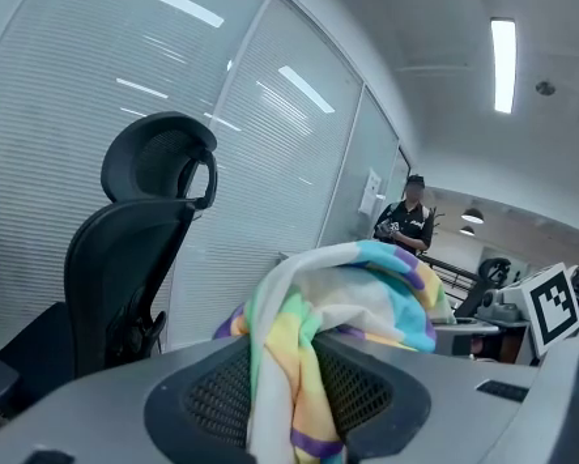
Input: In terms of distance to the camera, which is greater: point x=216, y=92 or point x=245, y=179?
Output: Point x=245, y=179
Input: Which of these is closer to the viewer: point x=450, y=238 or point x=245, y=120?
Output: Point x=245, y=120
Input: I want to know how far point x=422, y=115 is from the camera.
Output: 270.2 centimeters
Input: Distance from camera to point x=421, y=141: does it exceed 500 centimeters? Answer yes or no.
Output: No
Input: distance from camera to point x=171, y=96?
Output: 67.8 centimeters
